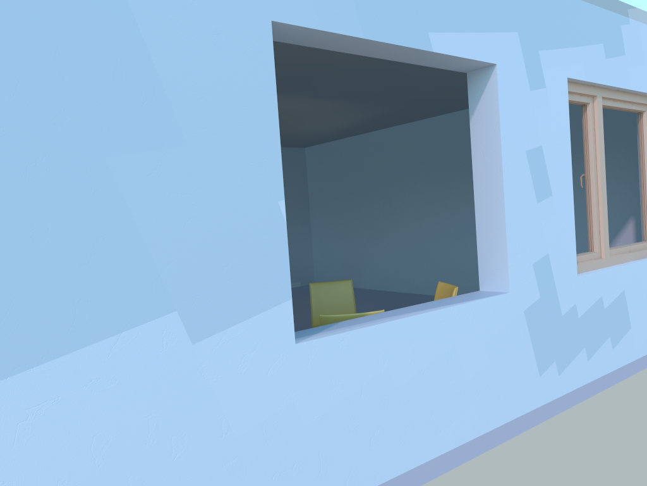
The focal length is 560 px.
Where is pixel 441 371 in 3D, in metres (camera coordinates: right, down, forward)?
(0.59, 0.64, 2.77)

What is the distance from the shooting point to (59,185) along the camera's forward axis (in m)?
1.69

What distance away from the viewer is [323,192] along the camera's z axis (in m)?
9.87

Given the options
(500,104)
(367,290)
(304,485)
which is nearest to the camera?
(304,485)

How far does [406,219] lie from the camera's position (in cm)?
823

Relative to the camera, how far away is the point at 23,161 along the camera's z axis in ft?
5.35

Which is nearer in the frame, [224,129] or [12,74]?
[12,74]

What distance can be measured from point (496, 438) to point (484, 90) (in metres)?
1.92

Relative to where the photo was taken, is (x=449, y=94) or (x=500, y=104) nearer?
(x=500, y=104)

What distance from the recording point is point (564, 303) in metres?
3.50

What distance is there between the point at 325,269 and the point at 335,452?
303 inches

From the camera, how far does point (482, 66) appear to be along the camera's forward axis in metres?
3.12

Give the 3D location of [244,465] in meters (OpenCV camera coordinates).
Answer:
(-0.29, 0.82, 2.08)

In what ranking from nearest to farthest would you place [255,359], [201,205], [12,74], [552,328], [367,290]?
[12,74] < [201,205] < [255,359] < [552,328] < [367,290]

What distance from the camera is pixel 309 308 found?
756 cm

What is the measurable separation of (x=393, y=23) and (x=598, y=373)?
2699mm

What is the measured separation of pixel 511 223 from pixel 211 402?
1980 mm

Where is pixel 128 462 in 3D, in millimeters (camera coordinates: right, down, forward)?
(-630, 709, 1810)

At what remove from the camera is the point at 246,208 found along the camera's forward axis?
209 centimetres

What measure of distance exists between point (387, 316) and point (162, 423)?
3.93ft

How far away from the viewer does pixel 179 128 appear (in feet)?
6.32

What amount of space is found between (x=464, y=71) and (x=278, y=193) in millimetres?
1610

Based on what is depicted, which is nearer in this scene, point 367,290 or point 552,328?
point 552,328
